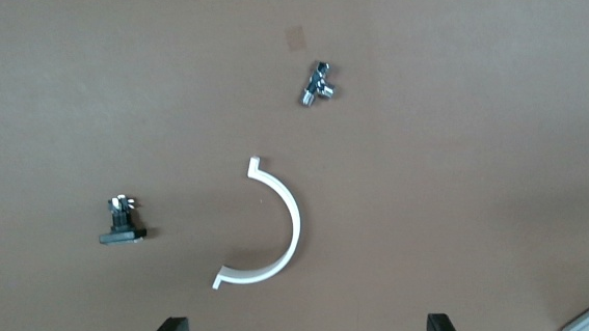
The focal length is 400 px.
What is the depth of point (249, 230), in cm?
56.8
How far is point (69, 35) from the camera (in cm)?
52.7
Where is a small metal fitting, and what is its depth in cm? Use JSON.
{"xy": [319, 87], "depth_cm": 52.5}
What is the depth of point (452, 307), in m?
0.584
